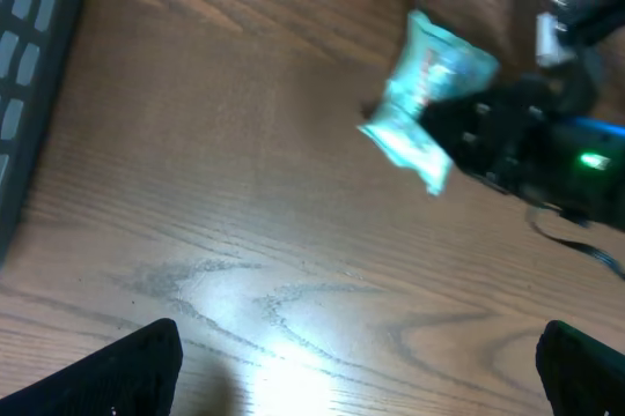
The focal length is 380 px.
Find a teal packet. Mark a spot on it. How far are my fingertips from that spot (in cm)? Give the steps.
Where the fingertips would meet: at (352, 341), depth ~ 9.5 cm
Teal packet: at (445, 69), depth ~ 28.6 cm
Forward = object depth - fingertip depth = 28.6 - 9.5 = 19.1 cm
Right of the fingertips ~ 6.8 cm
Down from the fingertips ~ -14.0 cm
Distance = sqrt(forward**2 + right**2 + down**2) = sqrt(19.1**2 + 6.8**2 + (-14.0)**2) = 24.6 cm
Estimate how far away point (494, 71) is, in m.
0.335
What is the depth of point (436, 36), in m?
0.296
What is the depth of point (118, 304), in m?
0.307
